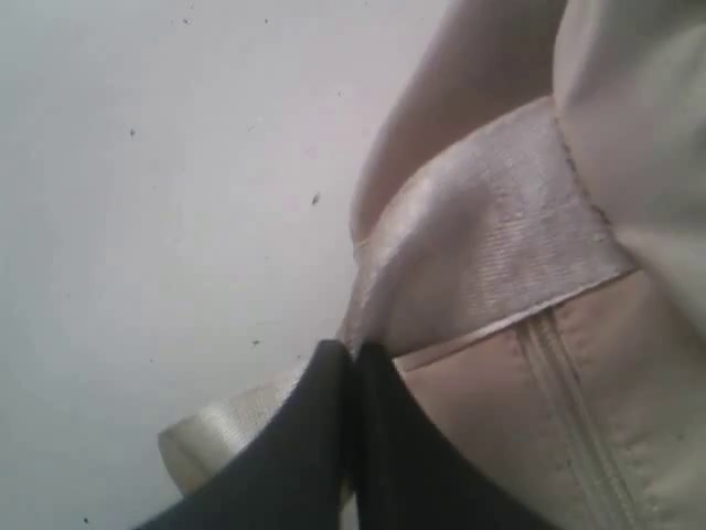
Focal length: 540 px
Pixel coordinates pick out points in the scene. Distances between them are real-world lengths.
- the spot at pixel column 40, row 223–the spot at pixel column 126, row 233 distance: 3.9 cm
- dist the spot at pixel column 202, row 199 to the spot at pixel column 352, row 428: 13.2 cm
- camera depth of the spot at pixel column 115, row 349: 20.6 cm
